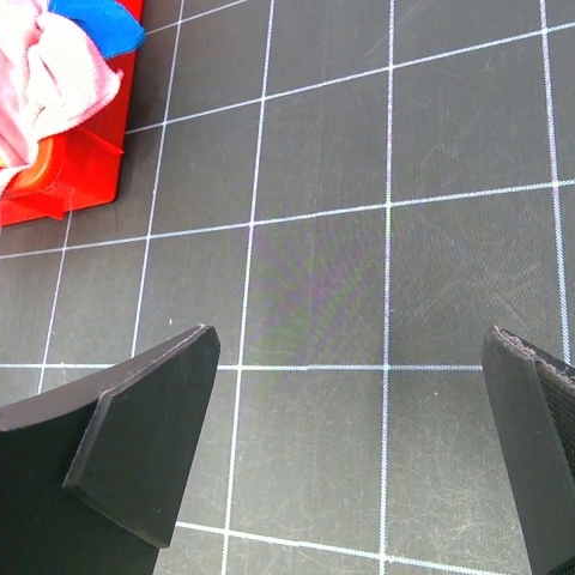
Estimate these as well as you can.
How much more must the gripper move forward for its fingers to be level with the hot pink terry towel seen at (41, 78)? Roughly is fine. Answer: About 26 cm.
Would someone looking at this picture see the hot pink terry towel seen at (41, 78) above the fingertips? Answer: Yes.
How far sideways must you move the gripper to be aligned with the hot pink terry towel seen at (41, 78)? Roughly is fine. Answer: Best guess: 23 cm to the left.
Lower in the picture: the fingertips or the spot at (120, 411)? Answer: In the picture, the spot at (120, 411) appears lower than the fingertips.
